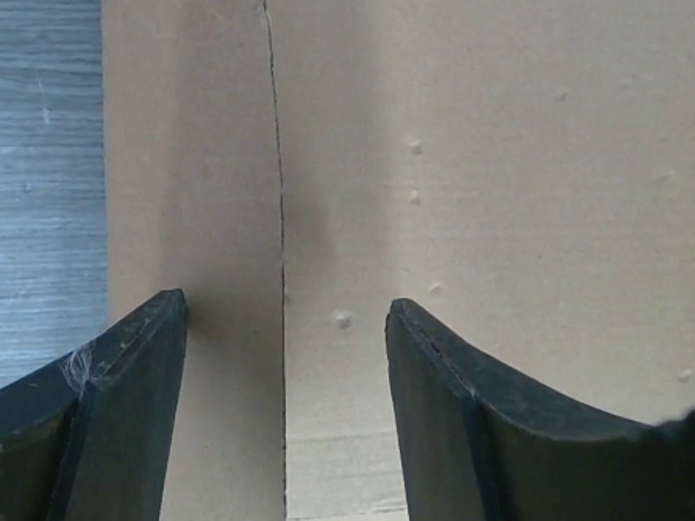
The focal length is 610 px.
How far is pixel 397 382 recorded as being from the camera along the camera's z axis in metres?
0.136

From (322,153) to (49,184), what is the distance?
8.7cm

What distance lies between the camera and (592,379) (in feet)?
0.647

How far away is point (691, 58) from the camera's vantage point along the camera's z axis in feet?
0.642

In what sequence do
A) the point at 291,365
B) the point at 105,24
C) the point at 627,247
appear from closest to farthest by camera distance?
the point at 105,24 → the point at 291,365 → the point at 627,247

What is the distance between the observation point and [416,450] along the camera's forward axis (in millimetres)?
118

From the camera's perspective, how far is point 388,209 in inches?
6.88

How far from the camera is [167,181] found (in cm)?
15.2

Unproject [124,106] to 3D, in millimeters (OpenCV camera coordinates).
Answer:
(-57, -40, 151)

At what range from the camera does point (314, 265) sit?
0.561 feet

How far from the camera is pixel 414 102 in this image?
0.173 m

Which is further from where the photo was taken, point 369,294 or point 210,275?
point 369,294

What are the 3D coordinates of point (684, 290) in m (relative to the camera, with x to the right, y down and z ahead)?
(0.105, 0.009, 0.202)

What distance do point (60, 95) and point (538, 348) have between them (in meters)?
0.162

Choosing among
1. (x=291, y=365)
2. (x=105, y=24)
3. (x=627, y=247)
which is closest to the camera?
(x=105, y=24)

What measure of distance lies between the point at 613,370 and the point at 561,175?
6.3cm

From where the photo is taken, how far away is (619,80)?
0.622 feet

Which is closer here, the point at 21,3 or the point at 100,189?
the point at 21,3

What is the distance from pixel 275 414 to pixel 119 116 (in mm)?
86

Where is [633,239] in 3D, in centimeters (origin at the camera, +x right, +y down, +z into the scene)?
(8.7, -0.7, 19.5)

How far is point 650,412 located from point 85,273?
18.7 centimetres

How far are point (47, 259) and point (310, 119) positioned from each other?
0.322 ft
